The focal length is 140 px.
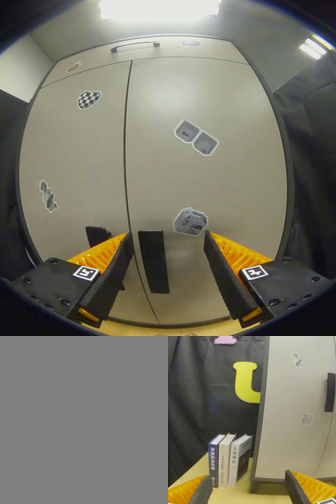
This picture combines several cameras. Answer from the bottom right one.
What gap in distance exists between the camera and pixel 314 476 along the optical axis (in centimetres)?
54.6

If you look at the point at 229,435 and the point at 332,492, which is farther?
the point at 229,435

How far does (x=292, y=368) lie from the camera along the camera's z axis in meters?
0.452

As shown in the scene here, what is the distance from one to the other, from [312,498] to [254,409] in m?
0.905

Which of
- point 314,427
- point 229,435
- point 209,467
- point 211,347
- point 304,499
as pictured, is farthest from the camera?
point 211,347

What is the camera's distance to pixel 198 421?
0.993 m

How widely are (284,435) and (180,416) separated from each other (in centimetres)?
80.9

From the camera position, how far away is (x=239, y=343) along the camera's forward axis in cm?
89.5

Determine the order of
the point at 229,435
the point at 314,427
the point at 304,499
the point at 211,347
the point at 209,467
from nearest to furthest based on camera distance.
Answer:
the point at 304,499 → the point at 314,427 → the point at 209,467 → the point at 229,435 → the point at 211,347

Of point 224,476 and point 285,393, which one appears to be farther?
point 224,476

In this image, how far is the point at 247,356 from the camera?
91.8cm

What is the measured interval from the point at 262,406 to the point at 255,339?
74.7cm

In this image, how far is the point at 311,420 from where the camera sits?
1.606ft

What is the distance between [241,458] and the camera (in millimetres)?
657

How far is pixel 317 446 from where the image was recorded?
1.676ft

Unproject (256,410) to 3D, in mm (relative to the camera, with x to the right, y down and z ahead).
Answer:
(31, -77, 984)

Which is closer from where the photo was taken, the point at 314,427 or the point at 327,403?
the point at 327,403

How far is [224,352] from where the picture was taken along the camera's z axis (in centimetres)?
90.6

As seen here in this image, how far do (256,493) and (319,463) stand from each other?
349 millimetres

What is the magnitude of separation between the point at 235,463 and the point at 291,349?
601mm

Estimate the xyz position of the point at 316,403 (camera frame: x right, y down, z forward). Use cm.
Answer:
(23.8, -6.4, 47.3)

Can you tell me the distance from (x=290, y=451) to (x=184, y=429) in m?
0.818

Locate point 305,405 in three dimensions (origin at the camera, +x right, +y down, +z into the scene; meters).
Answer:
(0.196, -0.058, 0.478)
